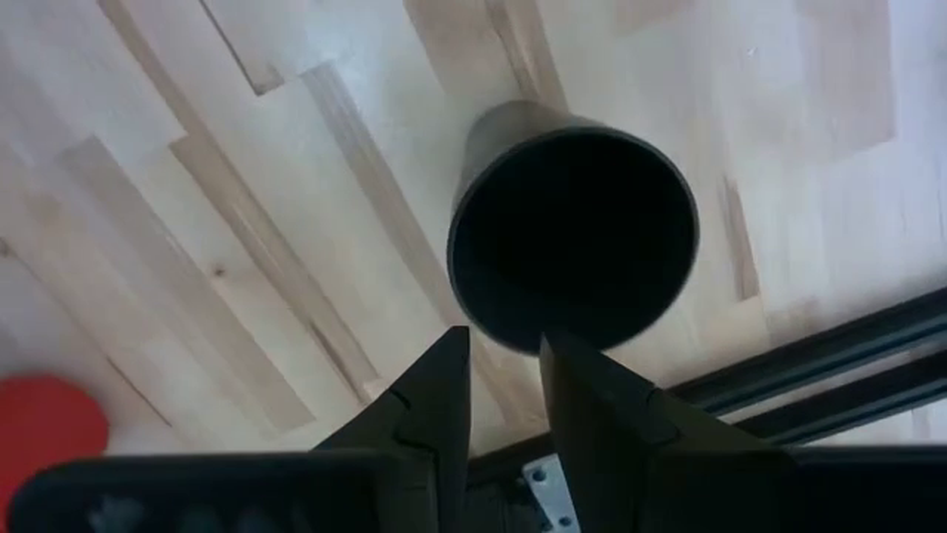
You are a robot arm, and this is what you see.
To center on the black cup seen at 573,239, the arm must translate right.
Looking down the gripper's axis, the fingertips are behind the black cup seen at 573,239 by 0.132 metres.
